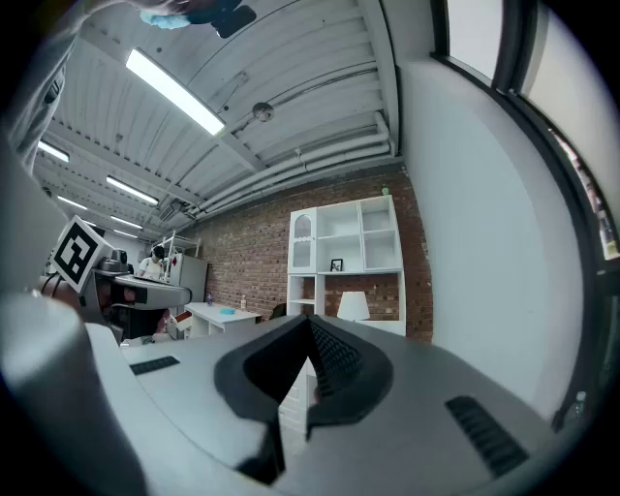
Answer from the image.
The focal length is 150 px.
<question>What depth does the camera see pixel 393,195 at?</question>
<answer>1.43 m.</answer>
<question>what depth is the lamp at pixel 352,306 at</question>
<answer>0.89 m.</answer>
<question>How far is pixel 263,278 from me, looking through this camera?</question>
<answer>1.89 m.</answer>
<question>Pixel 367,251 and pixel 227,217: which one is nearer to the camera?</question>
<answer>Pixel 367,251.</answer>
